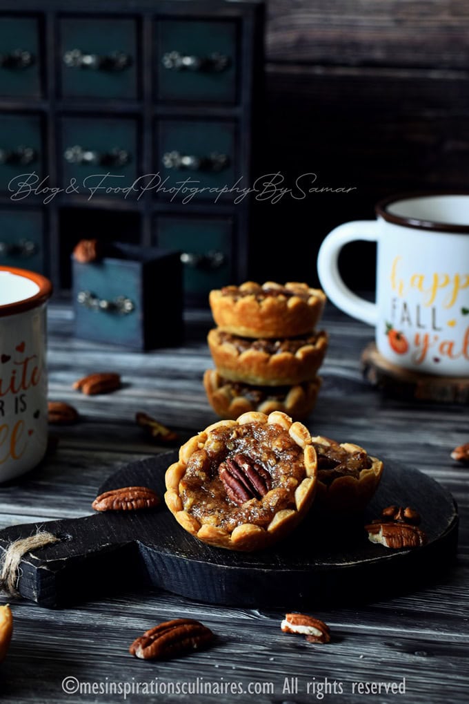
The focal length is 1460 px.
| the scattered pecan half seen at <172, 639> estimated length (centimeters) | 3.5 |
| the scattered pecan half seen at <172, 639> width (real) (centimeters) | 1.5 |
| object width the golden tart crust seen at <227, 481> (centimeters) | 6.8 |
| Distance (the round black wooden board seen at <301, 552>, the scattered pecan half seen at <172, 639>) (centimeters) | 7.3 |
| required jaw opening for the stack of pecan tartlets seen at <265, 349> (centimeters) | 6.9 |
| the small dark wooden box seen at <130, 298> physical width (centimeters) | 6.7 |
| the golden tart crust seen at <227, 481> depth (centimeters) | 64.1 |
